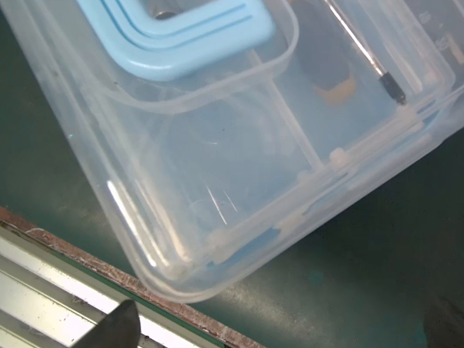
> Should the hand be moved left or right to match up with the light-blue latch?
left
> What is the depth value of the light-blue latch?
109mm
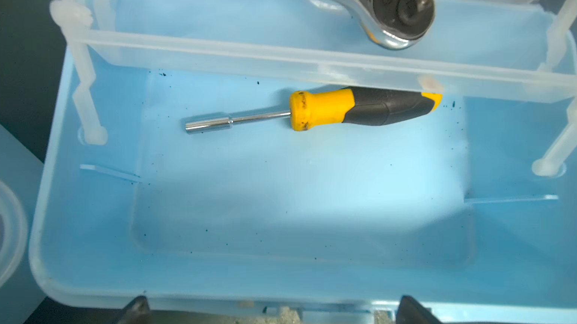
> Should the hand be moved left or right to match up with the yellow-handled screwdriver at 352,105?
right
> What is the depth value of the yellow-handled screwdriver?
177mm
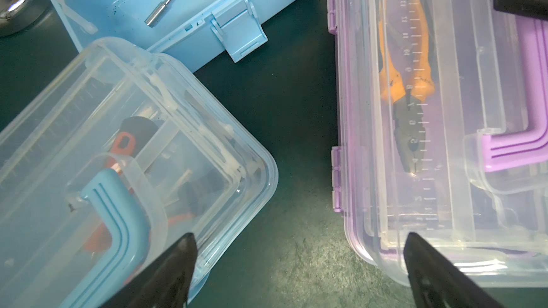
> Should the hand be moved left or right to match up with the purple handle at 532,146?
right
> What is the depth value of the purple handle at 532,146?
119mm
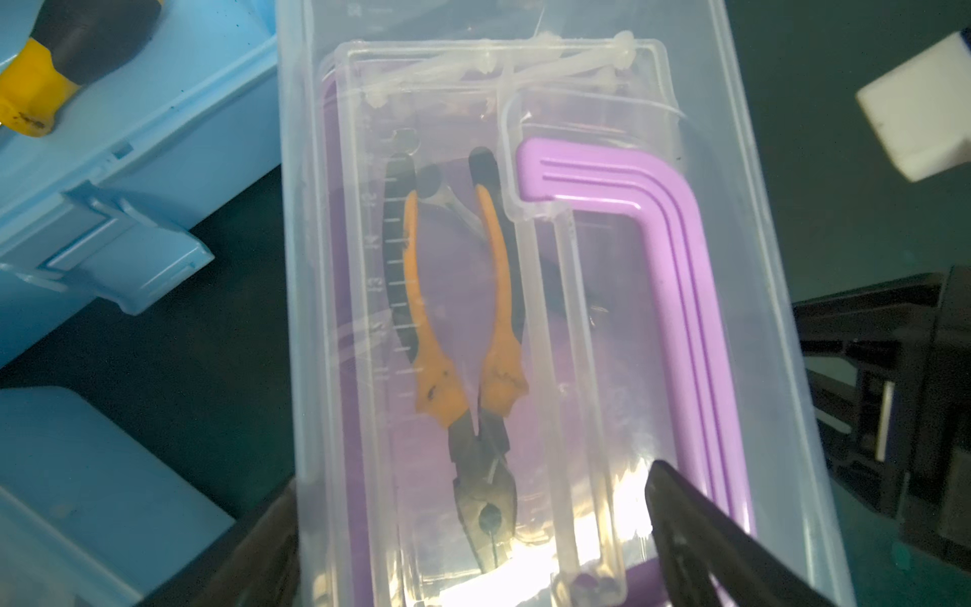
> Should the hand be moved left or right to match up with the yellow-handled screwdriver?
left
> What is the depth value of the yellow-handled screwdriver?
188mm
